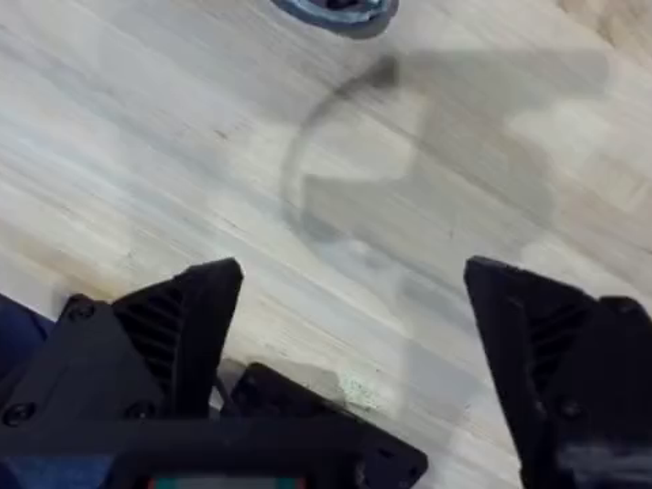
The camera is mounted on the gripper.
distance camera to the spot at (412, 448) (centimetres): 47.7
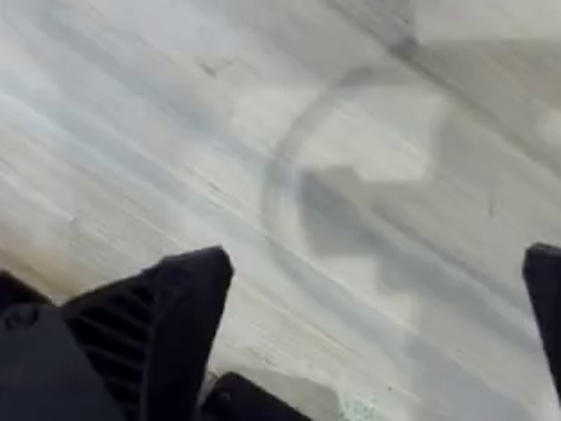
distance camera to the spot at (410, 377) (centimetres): 45.2
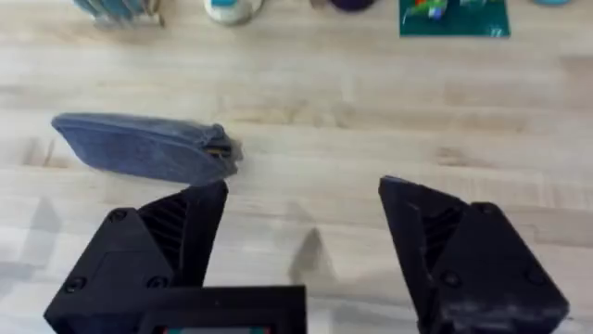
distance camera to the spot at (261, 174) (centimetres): 46.5
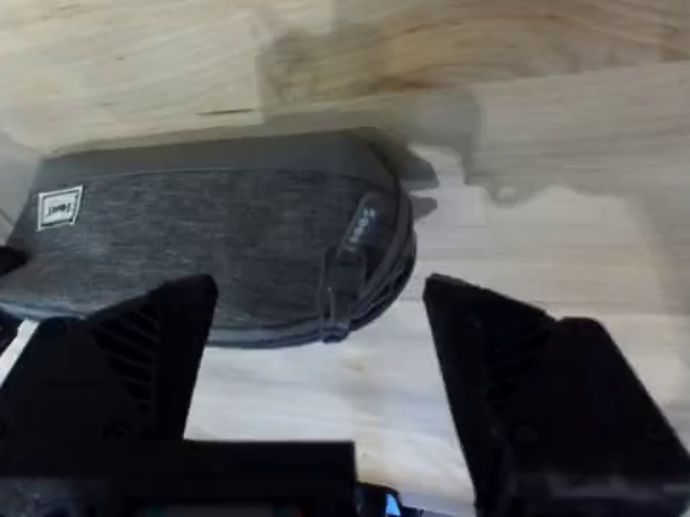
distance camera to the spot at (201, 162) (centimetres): 24.8
